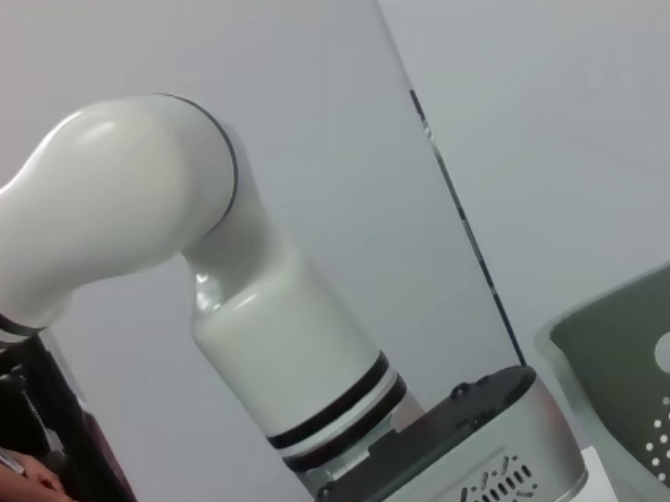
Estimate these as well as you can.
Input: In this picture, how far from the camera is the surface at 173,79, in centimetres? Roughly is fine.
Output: 88cm from the camera.
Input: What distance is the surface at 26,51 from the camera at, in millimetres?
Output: The surface at 26,51 sits about 875mm away.
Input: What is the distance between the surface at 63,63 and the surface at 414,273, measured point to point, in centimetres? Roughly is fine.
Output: roughly 37cm
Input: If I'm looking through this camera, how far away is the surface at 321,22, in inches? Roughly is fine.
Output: The camera is 34in from the surface at 321,22.
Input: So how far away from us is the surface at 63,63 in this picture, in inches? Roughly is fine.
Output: Around 34in.
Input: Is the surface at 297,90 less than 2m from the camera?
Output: Yes
